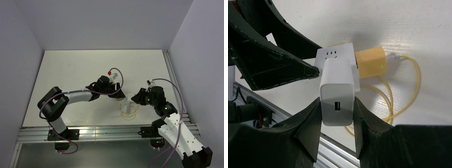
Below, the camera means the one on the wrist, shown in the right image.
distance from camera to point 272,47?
0.158 metres

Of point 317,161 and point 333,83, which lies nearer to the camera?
Point 333,83

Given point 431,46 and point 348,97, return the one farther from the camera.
Point 431,46

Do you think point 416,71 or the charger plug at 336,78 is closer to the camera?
The charger plug at 336,78

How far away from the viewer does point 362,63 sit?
0.206 metres

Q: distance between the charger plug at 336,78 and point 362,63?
0.093 metres

